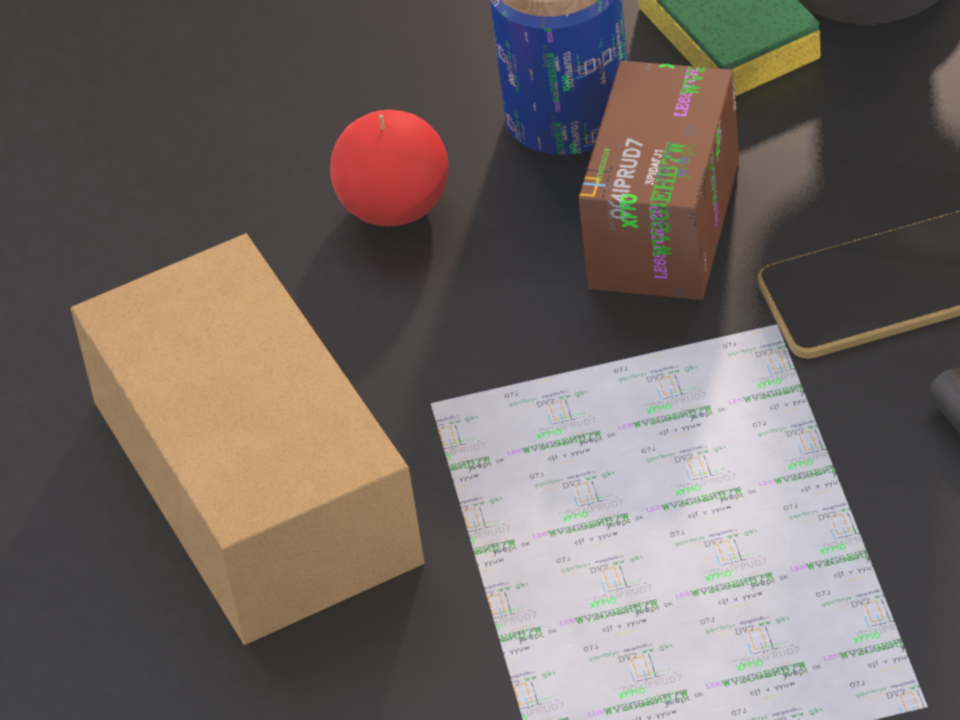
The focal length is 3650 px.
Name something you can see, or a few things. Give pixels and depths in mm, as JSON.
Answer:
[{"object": "box", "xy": [660, 180], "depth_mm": 2138}]

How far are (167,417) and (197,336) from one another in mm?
63

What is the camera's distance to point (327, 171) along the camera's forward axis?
7.494 ft

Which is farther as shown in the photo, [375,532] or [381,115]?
[381,115]

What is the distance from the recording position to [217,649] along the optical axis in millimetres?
2027

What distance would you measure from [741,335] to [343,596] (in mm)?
295

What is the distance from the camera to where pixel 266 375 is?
205.2 cm

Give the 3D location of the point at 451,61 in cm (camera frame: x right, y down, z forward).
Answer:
(-1.8, -19.1, 234.4)

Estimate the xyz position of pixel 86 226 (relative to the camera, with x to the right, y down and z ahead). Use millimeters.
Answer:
(-245, -83, 2271)

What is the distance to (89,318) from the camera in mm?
2097

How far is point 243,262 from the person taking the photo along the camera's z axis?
2.116 m

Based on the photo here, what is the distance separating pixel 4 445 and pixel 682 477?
40.1cm

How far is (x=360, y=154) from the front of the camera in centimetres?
220.2

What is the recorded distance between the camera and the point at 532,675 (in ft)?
6.536

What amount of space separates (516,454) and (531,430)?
0.066ft

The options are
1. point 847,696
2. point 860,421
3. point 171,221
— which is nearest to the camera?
point 847,696

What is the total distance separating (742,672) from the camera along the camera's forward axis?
1.979 meters

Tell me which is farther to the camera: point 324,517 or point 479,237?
point 479,237
